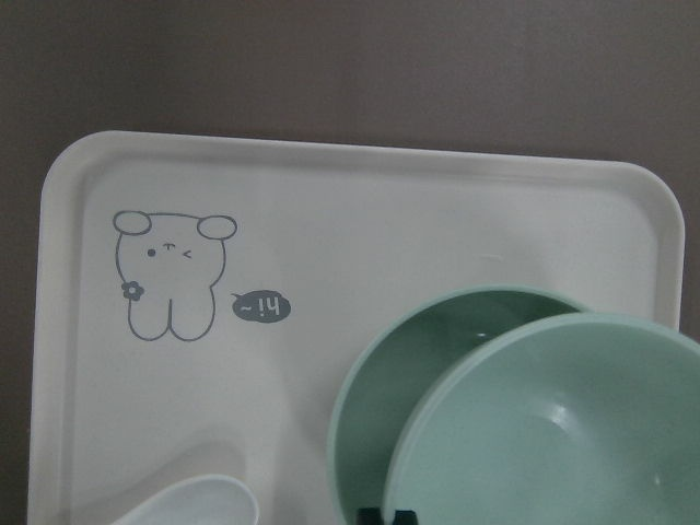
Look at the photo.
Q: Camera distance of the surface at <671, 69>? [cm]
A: 25.8 centimetres from the camera.
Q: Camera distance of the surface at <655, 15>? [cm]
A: 25.7 centimetres from the camera.
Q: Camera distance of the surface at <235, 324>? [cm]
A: 25.1 centimetres from the camera.
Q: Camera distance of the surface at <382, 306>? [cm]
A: 25.3 centimetres from the camera.
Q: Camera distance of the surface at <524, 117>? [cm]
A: 25.6 centimetres from the camera.
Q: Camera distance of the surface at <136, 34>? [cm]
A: 24.9 centimetres from the camera.
